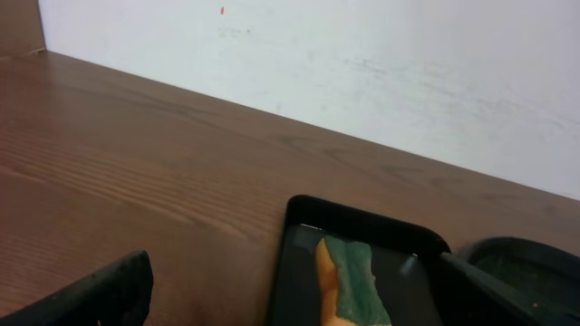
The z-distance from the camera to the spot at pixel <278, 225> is 34.8 cm.
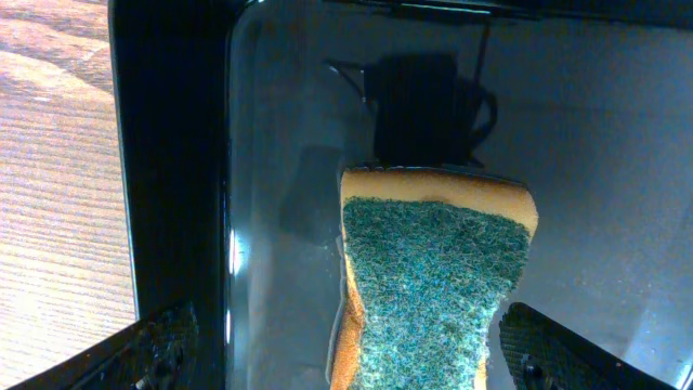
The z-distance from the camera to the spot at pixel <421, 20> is 10.4 cm.
